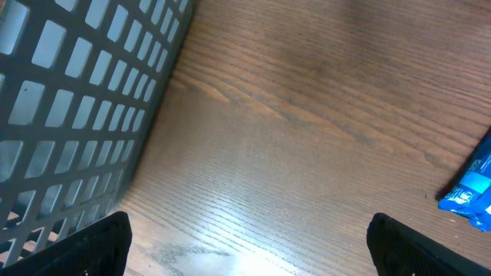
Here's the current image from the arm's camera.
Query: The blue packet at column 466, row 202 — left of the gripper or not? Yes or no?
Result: No
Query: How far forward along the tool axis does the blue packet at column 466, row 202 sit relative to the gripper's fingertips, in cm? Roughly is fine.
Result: Roughly 14 cm
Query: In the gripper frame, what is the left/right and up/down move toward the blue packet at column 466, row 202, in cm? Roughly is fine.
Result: Right: 24 cm; down: 11 cm
